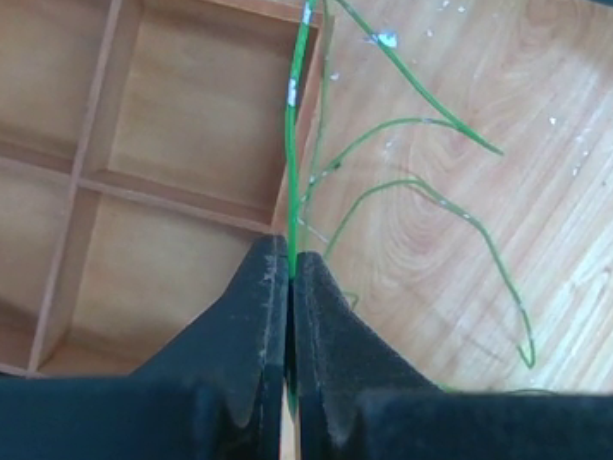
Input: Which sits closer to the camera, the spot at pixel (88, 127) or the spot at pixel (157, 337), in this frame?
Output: the spot at pixel (88, 127)
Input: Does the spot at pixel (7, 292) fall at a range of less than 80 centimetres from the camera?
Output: yes
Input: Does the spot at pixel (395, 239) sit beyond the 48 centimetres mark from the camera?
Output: no
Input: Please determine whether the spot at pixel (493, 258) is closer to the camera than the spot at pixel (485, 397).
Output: no
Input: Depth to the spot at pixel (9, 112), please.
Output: 34.0 centimetres
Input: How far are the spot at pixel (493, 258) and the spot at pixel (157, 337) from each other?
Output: 16.2 centimetres
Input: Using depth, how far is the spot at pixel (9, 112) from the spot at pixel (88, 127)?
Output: 6.7 centimetres
